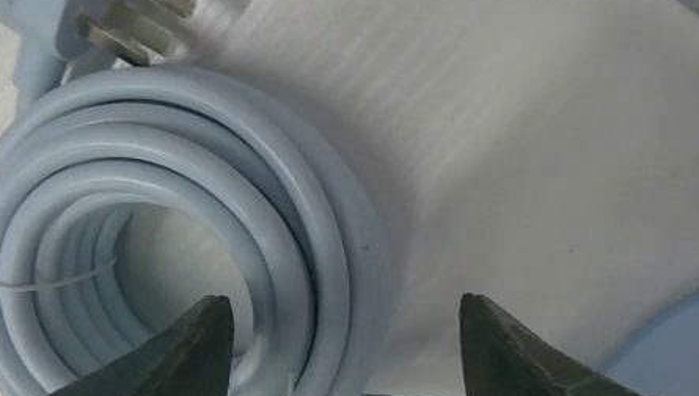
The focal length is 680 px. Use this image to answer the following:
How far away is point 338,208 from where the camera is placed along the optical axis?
15.3 centimetres

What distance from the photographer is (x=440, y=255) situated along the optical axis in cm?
18.0

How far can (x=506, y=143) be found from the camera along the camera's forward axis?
0.553ft

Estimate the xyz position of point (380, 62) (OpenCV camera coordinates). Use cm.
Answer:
(0.8, -3.3, 16.8)

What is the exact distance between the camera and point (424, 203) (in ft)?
0.579

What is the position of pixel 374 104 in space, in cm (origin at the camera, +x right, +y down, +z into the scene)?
(0.6, -2.3, 17.1)

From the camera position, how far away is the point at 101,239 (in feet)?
0.580

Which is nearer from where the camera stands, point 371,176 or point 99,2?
point 99,2

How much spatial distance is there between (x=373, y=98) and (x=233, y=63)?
0.037 metres

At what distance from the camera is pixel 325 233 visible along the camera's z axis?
0.487ft

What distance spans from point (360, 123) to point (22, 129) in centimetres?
8.0

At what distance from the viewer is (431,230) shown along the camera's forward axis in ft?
0.585

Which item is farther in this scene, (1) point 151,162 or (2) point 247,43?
(2) point 247,43

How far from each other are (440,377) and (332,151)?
0.076m

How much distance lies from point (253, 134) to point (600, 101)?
0.082 metres

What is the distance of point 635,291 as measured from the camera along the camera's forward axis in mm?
173

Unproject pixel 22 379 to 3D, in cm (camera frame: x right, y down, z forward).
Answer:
(-8.1, 4.5, 16.7)

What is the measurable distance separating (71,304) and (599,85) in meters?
0.141

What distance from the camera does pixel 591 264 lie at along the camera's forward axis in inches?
6.84

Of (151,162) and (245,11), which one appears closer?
(151,162)
